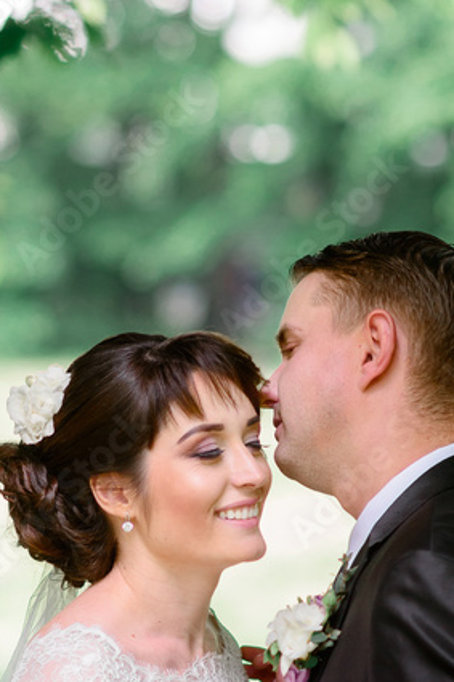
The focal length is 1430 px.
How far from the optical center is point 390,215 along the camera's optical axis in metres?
17.6

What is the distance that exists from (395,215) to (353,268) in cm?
1507

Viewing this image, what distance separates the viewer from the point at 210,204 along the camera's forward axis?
59.7ft

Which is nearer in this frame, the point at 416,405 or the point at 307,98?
the point at 416,405

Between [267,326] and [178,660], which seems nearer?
[178,660]

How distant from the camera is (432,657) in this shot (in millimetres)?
2134

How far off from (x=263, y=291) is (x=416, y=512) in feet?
44.4

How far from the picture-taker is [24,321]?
59.8 feet

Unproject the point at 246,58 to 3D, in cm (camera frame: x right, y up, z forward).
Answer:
(22, 334, 1764)

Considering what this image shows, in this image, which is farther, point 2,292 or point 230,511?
point 2,292

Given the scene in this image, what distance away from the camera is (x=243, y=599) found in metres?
11.2

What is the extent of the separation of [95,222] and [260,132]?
236 centimetres

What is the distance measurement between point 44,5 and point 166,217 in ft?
47.7

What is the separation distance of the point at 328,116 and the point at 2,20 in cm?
1435

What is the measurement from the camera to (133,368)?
2785 mm

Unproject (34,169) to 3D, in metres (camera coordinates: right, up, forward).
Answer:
(-2.56, 2.26, 19.33)

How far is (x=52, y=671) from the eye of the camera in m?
2.52

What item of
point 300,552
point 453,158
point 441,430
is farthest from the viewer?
point 453,158

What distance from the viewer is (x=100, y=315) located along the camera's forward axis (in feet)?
62.5

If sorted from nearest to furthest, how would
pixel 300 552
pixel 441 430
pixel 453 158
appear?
pixel 441 430, pixel 300 552, pixel 453 158

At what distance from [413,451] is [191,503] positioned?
1.40ft

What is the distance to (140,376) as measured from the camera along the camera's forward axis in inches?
109

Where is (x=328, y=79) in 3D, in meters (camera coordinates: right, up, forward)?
(1.15, 2.97, 16.90)
